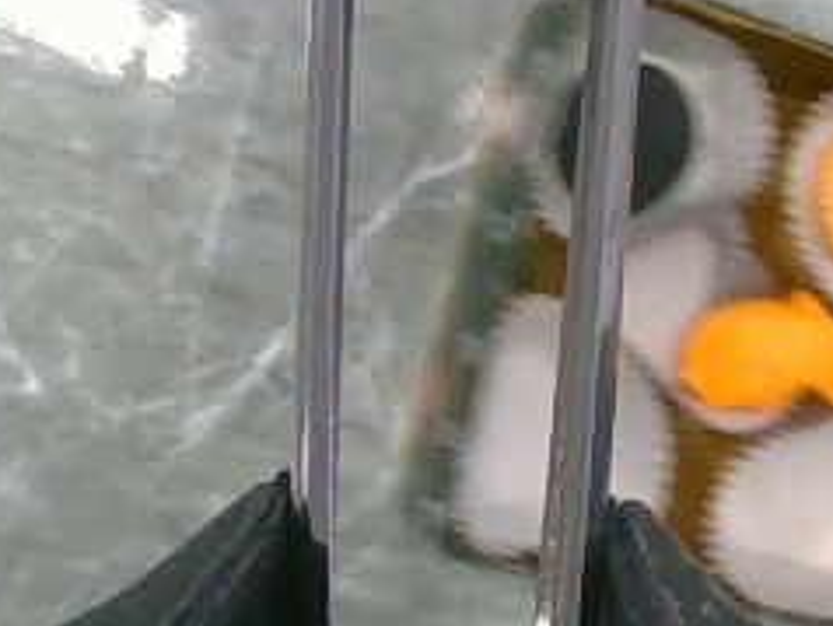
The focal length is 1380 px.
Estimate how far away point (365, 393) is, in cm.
41.9
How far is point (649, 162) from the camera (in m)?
0.439
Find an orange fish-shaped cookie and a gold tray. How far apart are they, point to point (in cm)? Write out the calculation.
Orange fish-shaped cookie: pixel (757, 351), depth ~ 44.7 cm
Gold tray: pixel (516, 253), depth ~ 42.9 cm
Offset in the image plane ~ 8.4 cm
Depth offset = 44.7 - 42.9 = 1.8 cm
Distance = sqrt(offset in the image plane**2 + depth offset**2) = sqrt(8.4**2 + 1.8**2) = 8.6 cm
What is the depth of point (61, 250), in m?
0.387
